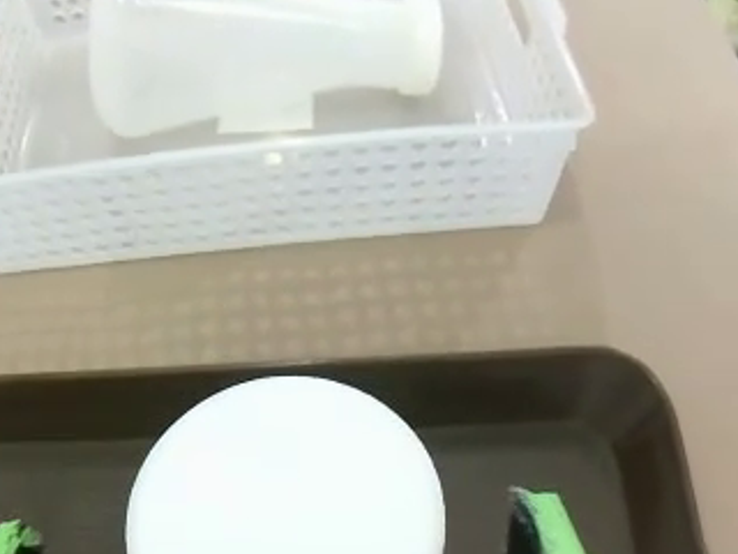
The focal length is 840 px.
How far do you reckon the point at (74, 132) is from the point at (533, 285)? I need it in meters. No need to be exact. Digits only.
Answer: 0.26
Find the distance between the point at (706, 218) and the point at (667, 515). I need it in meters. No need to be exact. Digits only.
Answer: 0.17
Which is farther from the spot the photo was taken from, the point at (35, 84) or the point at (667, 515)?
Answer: point at (35, 84)
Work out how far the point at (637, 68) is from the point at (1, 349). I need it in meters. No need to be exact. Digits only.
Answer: 0.37
